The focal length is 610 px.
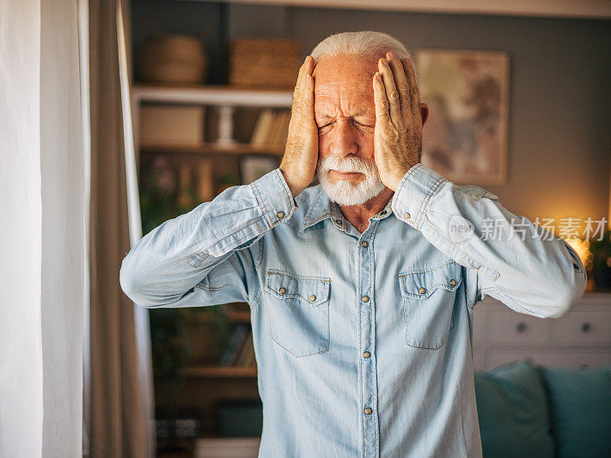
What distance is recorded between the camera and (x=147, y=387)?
2.31 meters

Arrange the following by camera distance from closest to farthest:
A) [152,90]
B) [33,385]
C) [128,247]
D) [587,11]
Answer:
[33,385]
[128,247]
[152,90]
[587,11]

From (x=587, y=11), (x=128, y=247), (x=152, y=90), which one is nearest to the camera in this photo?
(x=128, y=247)

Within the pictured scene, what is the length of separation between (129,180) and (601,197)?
12.0 ft

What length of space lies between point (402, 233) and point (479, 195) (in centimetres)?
17

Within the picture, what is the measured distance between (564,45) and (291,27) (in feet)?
6.42

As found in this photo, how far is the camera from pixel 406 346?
3.91 feet

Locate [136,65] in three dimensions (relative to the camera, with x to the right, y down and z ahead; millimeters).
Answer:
(-1056, -1019, 3762)

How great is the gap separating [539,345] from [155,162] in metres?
2.66

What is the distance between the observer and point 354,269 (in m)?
1.25

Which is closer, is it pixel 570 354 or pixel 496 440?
pixel 496 440

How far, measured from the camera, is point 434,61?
13.8 feet

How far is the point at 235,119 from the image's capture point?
3956 mm

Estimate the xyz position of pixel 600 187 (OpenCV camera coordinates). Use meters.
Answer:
(2.12, -0.30, 4.39)

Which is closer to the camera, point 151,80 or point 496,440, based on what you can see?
point 496,440

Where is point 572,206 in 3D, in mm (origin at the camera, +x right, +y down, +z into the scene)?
(1917, -160, 4380)

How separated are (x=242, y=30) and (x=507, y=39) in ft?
6.14

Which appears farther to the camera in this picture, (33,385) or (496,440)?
(496,440)

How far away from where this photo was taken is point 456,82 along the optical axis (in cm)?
424

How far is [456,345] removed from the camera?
1.24m

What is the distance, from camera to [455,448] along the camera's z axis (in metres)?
1.20

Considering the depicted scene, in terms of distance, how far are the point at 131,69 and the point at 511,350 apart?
287cm

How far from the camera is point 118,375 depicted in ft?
6.70
